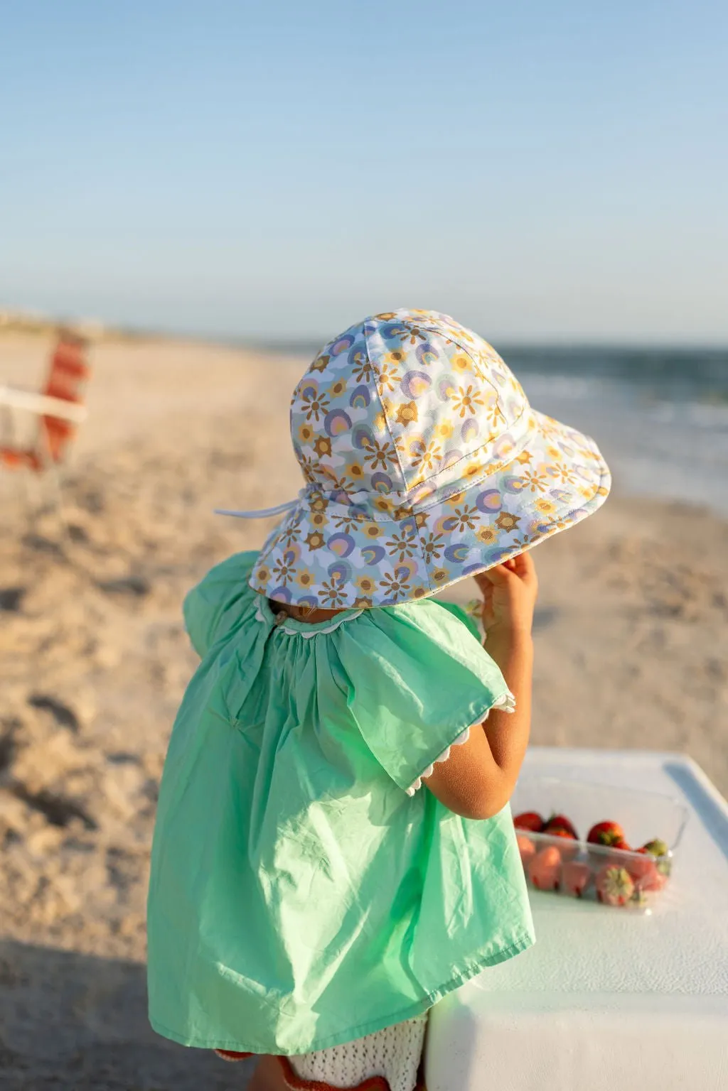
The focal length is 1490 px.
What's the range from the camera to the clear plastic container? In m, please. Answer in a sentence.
From the lens, the clear plastic container is about 1.272 m away.
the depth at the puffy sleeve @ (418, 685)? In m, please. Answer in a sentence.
From where the picture was taken, the puffy sleeve @ (418, 685) is about 1.030 m away.
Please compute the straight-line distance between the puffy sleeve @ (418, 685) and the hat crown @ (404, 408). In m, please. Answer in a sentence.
The segment joining the puffy sleeve @ (418, 685) and the hat crown @ (404, 408) has a length of 0.202 m.
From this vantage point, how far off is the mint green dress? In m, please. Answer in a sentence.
The camera sees the mint green dress at a depth of 1.078 m.
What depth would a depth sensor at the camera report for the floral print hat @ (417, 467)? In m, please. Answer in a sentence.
The floral print hat @ (417, 467) appears at a camera distance of 1.082 m.
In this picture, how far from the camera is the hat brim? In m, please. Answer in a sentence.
The camera depth at the hat brim is 1.096 m.
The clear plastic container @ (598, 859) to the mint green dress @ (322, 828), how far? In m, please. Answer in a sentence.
Between the clear plastic container @ (598, 859) and the mint green dress @ (322, 828), the distance is 0.307 m.
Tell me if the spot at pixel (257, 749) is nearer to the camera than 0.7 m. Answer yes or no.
no
